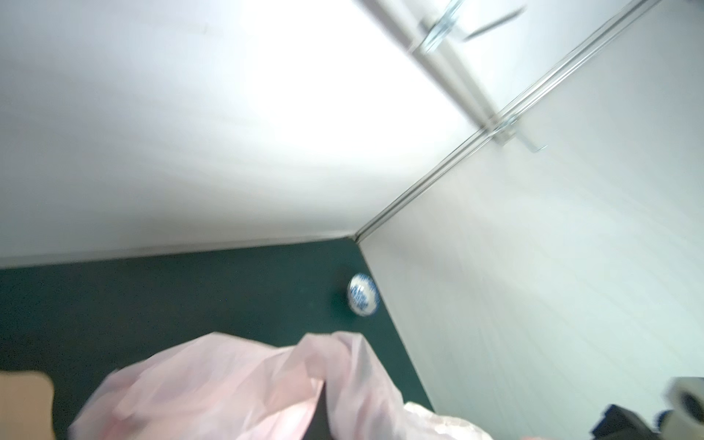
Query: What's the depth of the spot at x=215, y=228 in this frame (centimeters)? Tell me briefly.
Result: Its depth is about 51.4 cm.
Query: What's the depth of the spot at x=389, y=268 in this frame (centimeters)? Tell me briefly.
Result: Its depth is about 87.5 cm.
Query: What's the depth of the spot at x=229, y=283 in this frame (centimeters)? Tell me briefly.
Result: Its depth is about 55.0 cm.
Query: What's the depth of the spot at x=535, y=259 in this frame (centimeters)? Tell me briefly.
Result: Its depth is about 62.0 cm.
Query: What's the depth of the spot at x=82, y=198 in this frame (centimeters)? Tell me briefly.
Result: Its depth is about 30.8 cm.
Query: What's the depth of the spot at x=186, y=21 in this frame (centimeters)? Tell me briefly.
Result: Its depth is about 20.5 cm.
